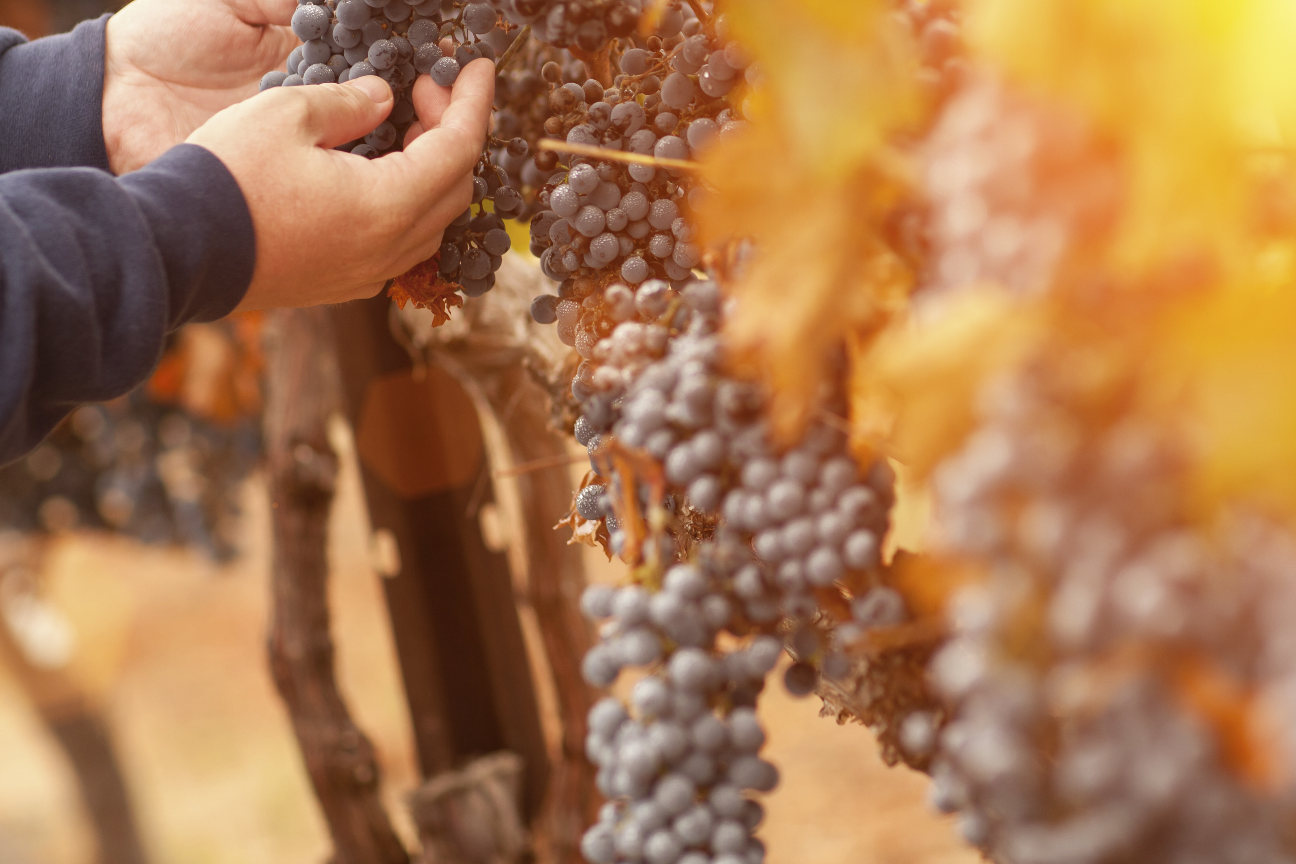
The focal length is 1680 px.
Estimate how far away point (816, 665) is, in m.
0.523
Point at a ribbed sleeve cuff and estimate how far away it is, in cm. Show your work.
Location: (196, 231)
Edges: (174, 148), (220, 315)
Size in the image = sqrt((220 - 174)**2 + (315 - 148)**2) = 173 px
Actual size ~ 6.6 cm
Distance from the camera = focal length * actual size / size in the image = 1680 * 6.6 / 173 = 64.1 cm
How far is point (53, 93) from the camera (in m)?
0.806
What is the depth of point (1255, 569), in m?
0.370
